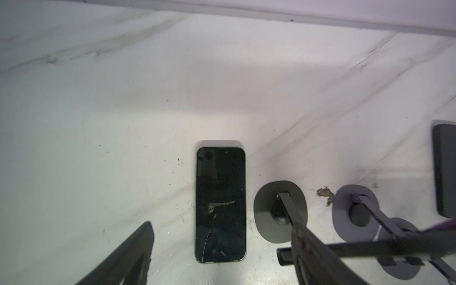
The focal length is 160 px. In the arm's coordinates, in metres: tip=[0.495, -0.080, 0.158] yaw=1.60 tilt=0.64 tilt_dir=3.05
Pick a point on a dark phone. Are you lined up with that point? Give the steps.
Dark phone: at (220, 204)
Spot straight below the gripper: (213, 196)
Offset right in the picture ≈ 0.009 m
Offset up in the picture ≈ -0.011 m
Picture right, in the arm's axes = (cos(yaw), sin(yaw)) = (cos(1.60), sin(1.60)) = (-0.029, 1.000)
Picture up, in the arm's axes = (-sin(yaw), cos(yaw)) = (-1.000, -0.029)
Move = offset right × picture right + offset up × picture up = 0.009 × (-0.029, 1.000) + (-0.011) × (-1.000, -0.029) = (0.011, 0.009) m
Target = tip + move = (0.495, -0.080) + (0.011, 0.009) = (0.506, -0.071) m
Distance to move = √(0.011² + 0.009²) = 0.014 m
Lined up (within 0.02 m)? 0.014 < 0.02, so yes
